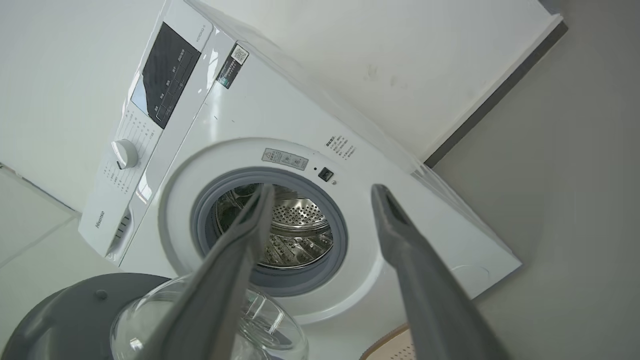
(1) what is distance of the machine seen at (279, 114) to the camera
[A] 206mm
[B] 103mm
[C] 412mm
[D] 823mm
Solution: [C] 412mm
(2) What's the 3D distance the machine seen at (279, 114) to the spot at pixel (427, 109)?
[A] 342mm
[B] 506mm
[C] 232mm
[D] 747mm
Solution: [D] 747mm
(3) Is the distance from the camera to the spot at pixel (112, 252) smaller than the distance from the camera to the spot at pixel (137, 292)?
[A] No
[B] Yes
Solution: [A] No
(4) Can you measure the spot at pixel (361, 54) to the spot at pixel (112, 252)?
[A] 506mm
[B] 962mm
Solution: [B] 962mm
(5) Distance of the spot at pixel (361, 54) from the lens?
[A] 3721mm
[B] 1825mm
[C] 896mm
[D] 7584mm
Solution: [C] 896mm
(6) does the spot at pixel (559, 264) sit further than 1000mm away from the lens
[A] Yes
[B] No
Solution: [B] No
